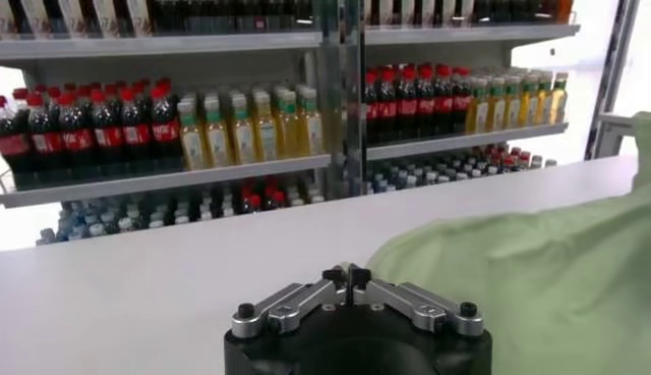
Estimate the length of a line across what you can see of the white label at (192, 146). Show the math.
Physical span ≈ 10.5 cm
Edges: (190, 132), (196, 168)
Span in pixels = sqrt((196 - 190)^2 + (168 - 132)^2) = 36 px
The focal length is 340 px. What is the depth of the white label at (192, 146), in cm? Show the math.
Depth = focal length * physical span / span in pixels = 340 * 10.5 / 36 = 99.2 cm
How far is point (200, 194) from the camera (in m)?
1.198
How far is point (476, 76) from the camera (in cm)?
127.9
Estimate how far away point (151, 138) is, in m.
0.936
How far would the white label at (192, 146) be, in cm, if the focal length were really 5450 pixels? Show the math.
Depth = focal length * physical span / span in pixels = 5450 * 10.5 / 36 = 1589.6 cm
